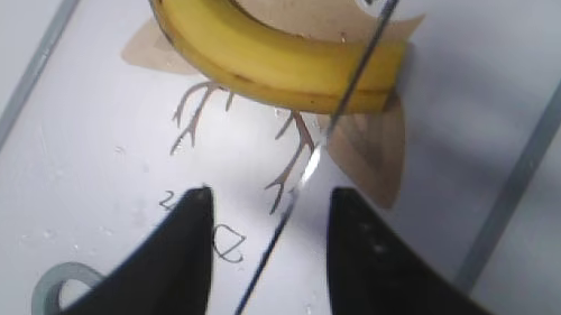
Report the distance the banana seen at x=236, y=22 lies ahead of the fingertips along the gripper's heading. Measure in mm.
124 mm.
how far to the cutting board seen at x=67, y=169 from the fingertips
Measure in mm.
173 mm.
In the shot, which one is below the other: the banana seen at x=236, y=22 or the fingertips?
The fingertips.
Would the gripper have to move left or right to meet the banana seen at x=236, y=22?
Left.
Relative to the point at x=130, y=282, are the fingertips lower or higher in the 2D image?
Higher.
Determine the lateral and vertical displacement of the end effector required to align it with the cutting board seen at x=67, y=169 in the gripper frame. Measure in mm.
95 mm left, then 59 mm down.
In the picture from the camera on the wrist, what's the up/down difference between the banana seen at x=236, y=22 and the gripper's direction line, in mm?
16 mm up.
